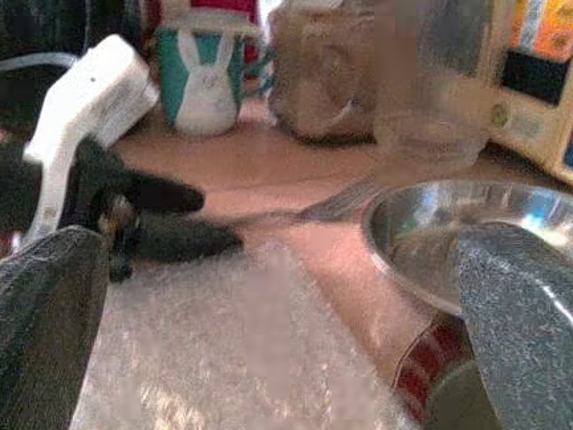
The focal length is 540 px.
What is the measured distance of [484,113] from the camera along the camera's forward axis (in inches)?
16.66

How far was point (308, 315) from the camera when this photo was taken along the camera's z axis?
0.832 feet

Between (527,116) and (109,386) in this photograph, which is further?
(527,116)

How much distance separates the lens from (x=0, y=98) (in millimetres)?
439

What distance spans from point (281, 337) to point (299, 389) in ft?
0.103

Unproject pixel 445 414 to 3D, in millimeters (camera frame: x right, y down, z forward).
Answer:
(77, 97, 264)

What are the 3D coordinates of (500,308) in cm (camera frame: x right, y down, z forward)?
(3.3, 1.4, 8.4)

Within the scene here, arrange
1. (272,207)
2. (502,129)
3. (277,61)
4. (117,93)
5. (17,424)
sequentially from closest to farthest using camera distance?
(17,424) < (117,93) < (272,207) < (502,129) < (277,61)

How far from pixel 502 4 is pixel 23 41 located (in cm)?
36.9

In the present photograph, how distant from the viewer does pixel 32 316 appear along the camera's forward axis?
0.064 m

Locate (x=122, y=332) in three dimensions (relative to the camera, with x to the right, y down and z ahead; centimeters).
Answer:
(-7.6, 5.4, 24.0)

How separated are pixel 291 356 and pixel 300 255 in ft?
0.344

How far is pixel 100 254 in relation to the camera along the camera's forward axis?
0.094 m

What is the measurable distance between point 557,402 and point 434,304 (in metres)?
0.185

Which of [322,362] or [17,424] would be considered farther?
[322,362]

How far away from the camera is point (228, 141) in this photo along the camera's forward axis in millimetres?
490

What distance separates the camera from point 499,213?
34.4 cm

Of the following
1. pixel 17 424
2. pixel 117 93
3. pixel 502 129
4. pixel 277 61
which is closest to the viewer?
pixel 17 424

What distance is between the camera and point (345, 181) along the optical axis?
1.391 ft

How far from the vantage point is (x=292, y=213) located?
14.69 inches

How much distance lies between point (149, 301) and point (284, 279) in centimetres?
7.1

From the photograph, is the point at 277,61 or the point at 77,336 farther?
the point at 277,61

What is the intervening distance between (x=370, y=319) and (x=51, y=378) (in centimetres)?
22.3
